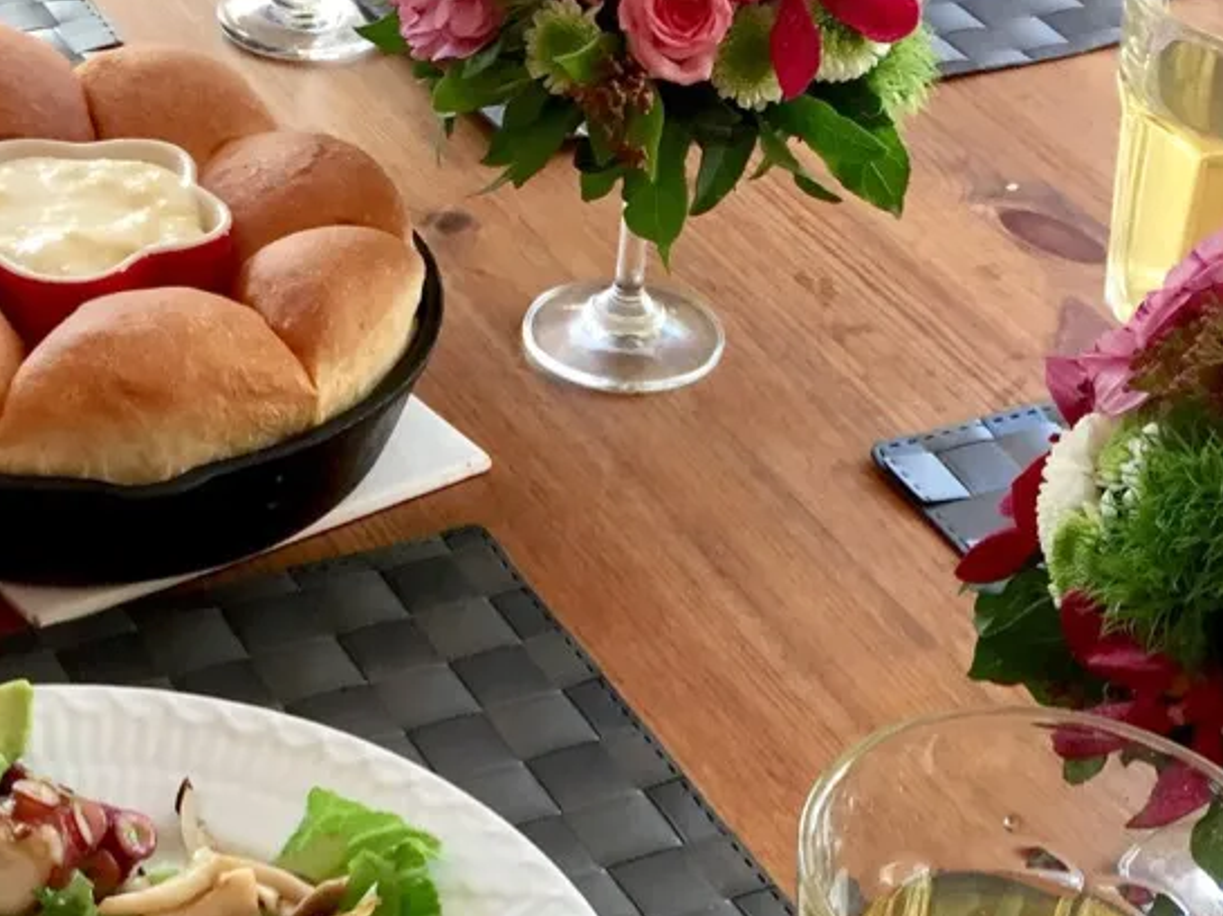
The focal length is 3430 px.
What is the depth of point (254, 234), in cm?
97.5
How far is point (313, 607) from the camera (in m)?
0.95
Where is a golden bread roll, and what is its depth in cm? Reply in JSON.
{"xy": [151, 389], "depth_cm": 90.3}
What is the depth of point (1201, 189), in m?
0.96
